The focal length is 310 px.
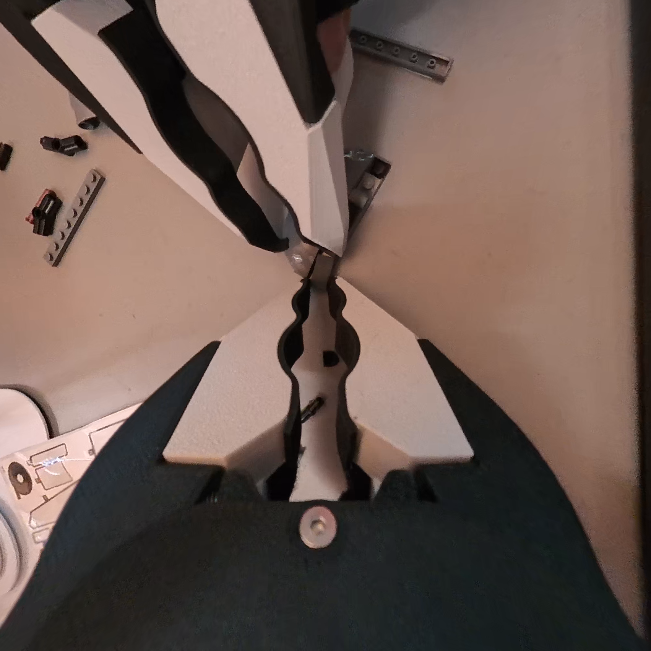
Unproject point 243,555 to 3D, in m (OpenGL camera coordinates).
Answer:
(-0.012, -0.034, -0.047)

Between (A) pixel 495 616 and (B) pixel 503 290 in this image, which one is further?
(B) pixel 503 290

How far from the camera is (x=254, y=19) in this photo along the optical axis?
2.30 inches

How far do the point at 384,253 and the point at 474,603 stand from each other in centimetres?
12.6

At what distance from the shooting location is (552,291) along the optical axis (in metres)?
0.135

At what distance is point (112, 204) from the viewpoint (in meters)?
0.171

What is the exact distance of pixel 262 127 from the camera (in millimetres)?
80

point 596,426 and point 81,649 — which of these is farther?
point 596,426

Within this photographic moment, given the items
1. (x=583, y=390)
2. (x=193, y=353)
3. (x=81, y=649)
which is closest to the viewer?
(x=81, y=649)

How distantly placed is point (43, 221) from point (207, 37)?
0.179 m

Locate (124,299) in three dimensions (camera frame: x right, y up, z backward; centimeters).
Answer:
(-11.9, 1.5, -17.9)

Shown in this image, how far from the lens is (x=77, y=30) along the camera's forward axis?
0.076 m

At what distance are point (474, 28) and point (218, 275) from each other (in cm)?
16.0

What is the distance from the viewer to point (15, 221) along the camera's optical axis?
0.186 meters

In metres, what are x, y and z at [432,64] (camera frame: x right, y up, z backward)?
(0.045, 0.111, -0.127)

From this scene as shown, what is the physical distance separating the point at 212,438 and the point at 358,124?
0.144 metres

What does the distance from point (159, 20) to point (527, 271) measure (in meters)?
0.150

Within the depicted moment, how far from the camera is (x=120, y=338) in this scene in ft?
0.603

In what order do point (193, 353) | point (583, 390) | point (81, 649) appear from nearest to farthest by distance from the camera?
1. point (81, 649)
2. point (583, 390)
3. point (193, 353)

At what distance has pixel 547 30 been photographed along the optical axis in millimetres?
120

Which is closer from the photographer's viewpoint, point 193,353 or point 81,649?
point 81,649

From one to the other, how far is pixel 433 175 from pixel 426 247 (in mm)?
32

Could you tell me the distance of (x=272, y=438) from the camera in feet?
0.226
